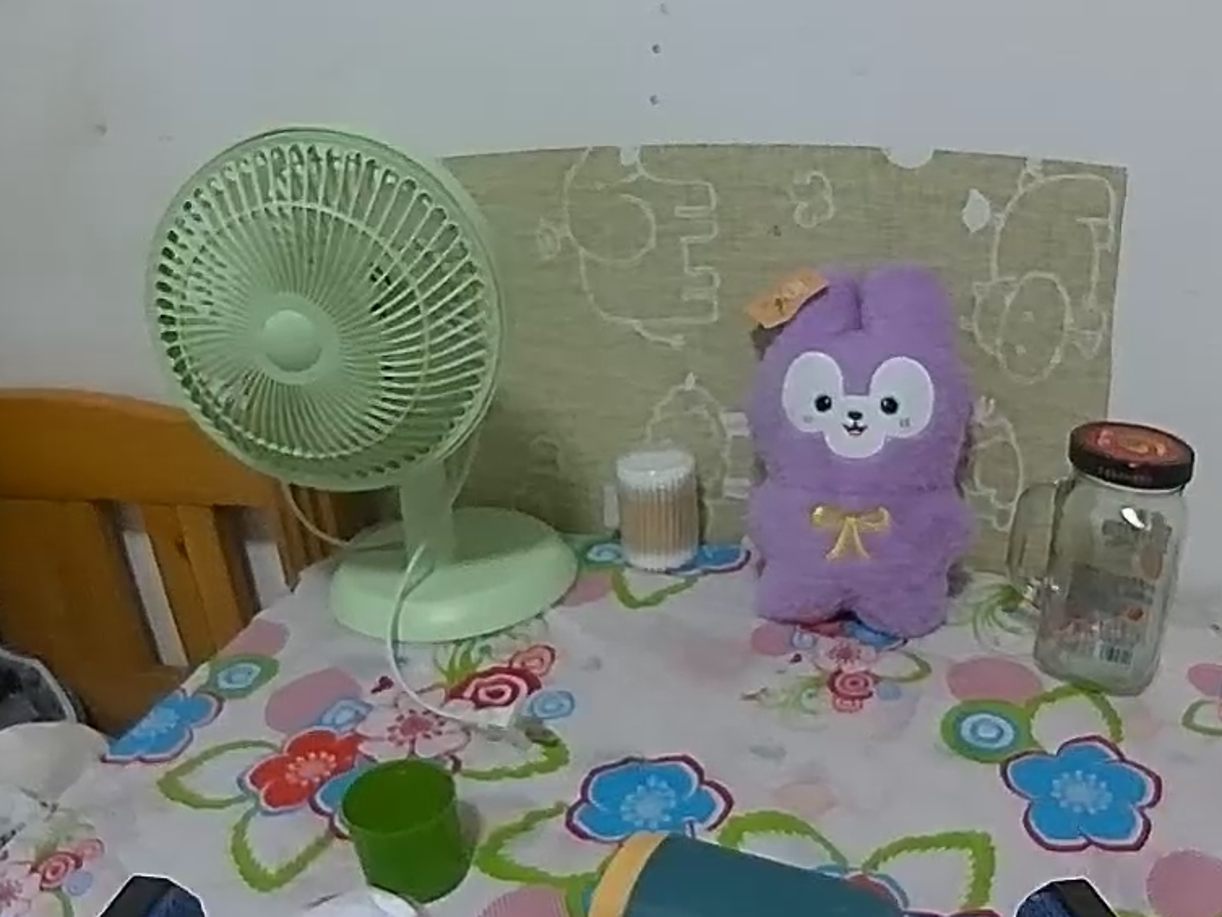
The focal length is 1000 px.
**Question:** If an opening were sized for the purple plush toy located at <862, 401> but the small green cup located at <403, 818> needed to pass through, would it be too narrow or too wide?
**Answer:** Too wide.

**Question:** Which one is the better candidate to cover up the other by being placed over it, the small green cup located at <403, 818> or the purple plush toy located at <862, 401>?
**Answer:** The purple plush toy.

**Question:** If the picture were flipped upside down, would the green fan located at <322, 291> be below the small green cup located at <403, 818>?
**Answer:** Yes.

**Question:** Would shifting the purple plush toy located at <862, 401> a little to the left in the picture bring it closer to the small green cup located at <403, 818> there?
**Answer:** Yes.

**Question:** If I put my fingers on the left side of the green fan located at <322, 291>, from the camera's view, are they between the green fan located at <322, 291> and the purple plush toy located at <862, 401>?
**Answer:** No.

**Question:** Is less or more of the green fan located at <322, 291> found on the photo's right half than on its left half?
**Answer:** Less.

